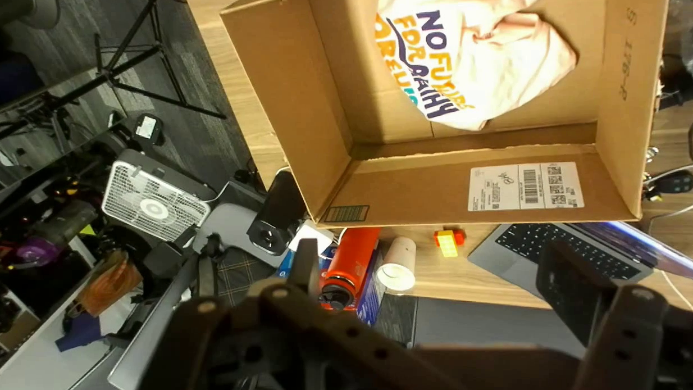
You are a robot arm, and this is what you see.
**Question:** Is the box near 413,185 further back in the scene than the point at 324,331?
**Answer:** yes

**Question:** Say the depth of the cloth near 490,75. Answer in inches.
**Answer:** 25.6 inches

**Question:** Compute the norm of the vector from the cloth near 490,75 to the box near 413,185. Answer in inches.
**Answer:** 8.3 inches

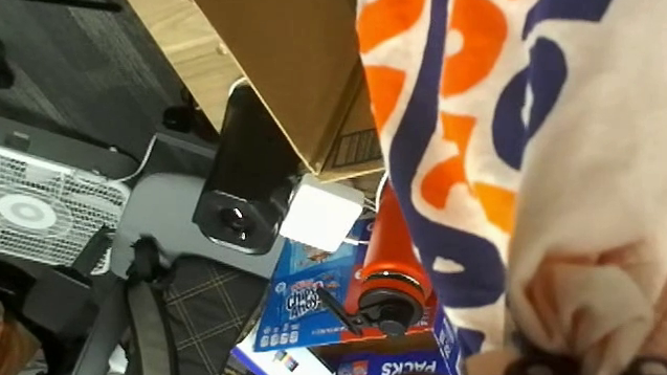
**Question:** Is the point at 2,125 further back in the scene than the cloth near 662,63?
**Answer:** yes

**Question:** Say the depth of the point at 363,200. Answer in inches.
**Answer:** 33.9 inches

**Question:** Compute the norm of the vector from the point at 363,200 to the cloth near 662,63. Answer in inches.
**Answer:** 28.6 inches

